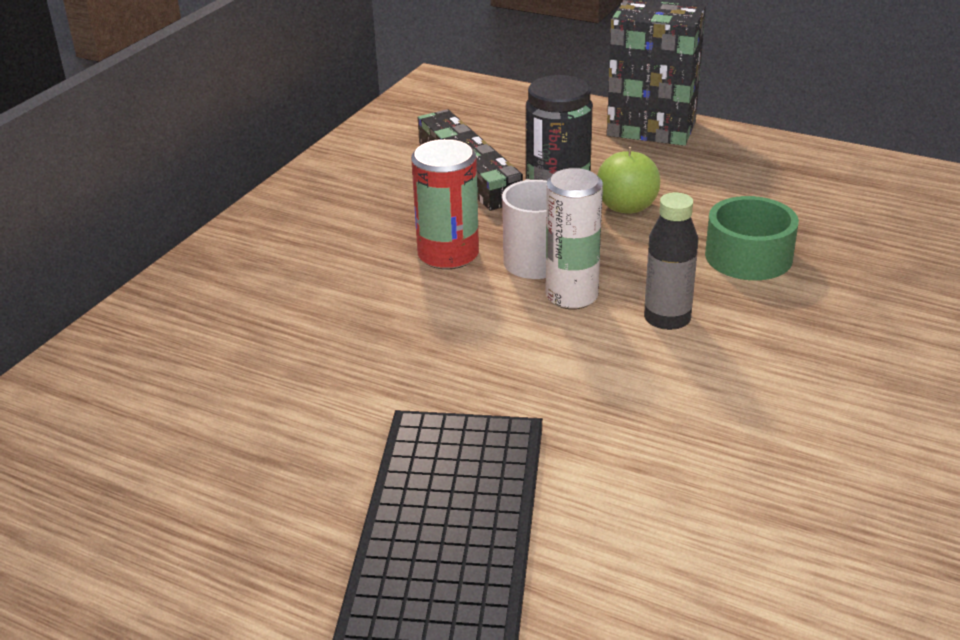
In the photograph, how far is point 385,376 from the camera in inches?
43.49

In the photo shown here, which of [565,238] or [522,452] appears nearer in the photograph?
[522,452]

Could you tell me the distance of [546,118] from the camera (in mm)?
1243

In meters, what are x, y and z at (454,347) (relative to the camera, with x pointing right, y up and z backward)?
(-0.024, -0.026, -1.139)

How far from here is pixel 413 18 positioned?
3.64 meters

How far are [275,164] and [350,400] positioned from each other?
60.1cm

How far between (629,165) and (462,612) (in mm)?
612

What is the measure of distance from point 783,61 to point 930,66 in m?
0.39

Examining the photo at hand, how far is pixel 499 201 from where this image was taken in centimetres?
134.8

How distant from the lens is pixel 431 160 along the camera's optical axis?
119.2 centimetres

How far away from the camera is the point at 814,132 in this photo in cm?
294.3

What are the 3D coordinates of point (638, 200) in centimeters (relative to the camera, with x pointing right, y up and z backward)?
(17.3, 13.1, -130.3)

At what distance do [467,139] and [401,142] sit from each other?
11.7cm

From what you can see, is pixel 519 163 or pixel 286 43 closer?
pixel 519 163

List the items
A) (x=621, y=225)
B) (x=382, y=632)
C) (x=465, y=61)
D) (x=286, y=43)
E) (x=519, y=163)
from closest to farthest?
(x=382, y=632), (x=621, y=225), (x=519, y=163), (x=286, y=43), (x=465, y=61)

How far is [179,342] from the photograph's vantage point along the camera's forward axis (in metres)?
1.16

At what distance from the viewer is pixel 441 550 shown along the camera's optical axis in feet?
2.96
